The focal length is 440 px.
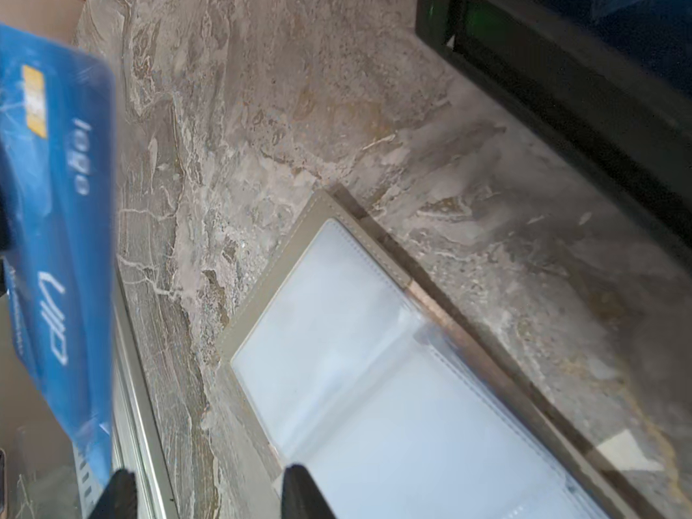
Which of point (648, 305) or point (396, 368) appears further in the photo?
point (396, 368)

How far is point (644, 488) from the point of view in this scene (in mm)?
146

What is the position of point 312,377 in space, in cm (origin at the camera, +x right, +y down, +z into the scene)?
(-1.6, 4.8, 19.5)

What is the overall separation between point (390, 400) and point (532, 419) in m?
0.04

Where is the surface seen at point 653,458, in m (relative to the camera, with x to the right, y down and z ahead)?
(0.074, 0.047, 0.145)

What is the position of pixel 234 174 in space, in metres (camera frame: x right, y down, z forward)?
(-0.067, -0.047, 0.252)

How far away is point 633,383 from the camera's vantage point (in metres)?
0.15

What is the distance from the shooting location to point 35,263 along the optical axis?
80 millimetres

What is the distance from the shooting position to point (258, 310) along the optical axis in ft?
0.72

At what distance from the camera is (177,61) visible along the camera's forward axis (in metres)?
0.30

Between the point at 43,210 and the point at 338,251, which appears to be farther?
the point at 338,251

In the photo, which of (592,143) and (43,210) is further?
(592,143)

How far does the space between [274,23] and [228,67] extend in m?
0.04

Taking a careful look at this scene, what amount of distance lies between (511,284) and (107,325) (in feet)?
0.43

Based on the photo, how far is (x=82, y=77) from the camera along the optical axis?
0.178ft

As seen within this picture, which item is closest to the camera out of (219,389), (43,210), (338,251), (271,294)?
(43,210)

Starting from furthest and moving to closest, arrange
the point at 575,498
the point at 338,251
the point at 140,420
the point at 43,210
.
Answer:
the point at 140,420
the point at 338,251
the point at 575,498
the point at 43,210

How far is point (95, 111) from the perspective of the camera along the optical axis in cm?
5.5

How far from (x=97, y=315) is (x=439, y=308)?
0.417 ft

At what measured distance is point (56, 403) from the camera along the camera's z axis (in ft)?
0.29

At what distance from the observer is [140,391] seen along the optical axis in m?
0.30

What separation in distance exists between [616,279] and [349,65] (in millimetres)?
128
